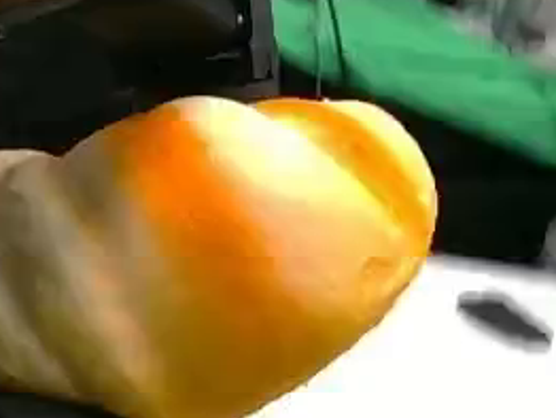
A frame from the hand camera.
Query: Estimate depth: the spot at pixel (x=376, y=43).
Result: It's roughly 32.7 inches from the lens.
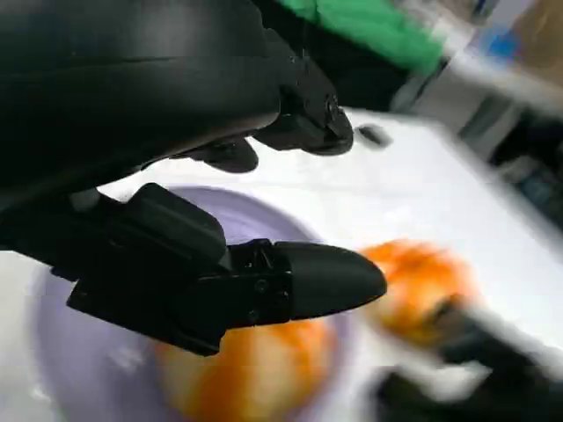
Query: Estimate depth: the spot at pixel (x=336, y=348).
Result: It's roughly 9.5 inches from the lens.
